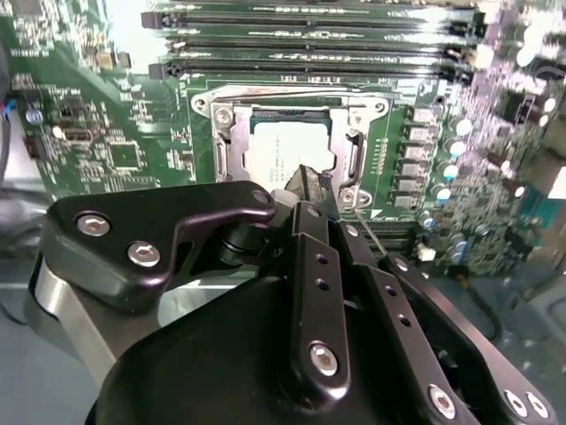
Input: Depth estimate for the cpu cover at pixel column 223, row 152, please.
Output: The cpu cover at pixel column 223, row 152 sits about 18.9 cm away.
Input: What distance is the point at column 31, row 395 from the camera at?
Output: Maybe 16.9 cm.
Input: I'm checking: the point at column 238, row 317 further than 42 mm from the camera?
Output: Yes
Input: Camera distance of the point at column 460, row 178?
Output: Roughly 20.9 cm.
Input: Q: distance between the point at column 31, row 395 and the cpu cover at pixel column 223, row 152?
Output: I get 15.3 cm.
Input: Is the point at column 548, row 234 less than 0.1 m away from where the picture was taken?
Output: No
